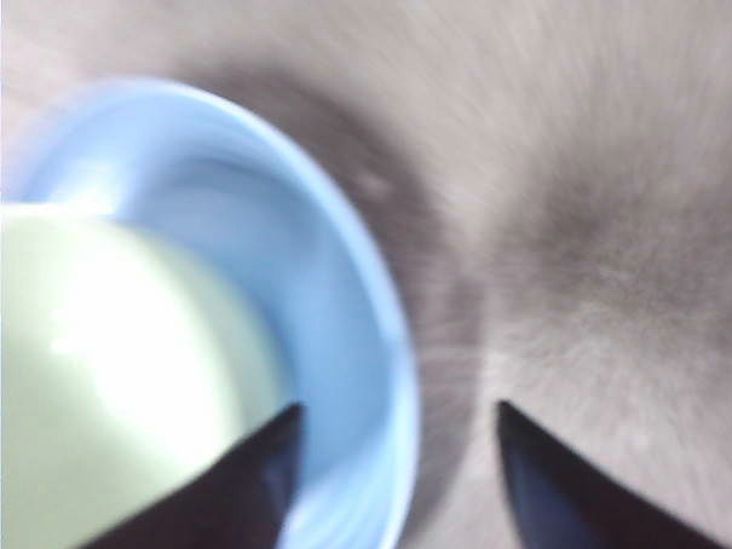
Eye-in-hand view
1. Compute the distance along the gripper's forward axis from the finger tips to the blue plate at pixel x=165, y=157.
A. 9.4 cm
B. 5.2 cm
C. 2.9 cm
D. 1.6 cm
A
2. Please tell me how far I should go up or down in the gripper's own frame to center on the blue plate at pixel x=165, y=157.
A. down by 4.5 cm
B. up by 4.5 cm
B
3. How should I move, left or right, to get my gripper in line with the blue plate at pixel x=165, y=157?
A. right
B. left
B
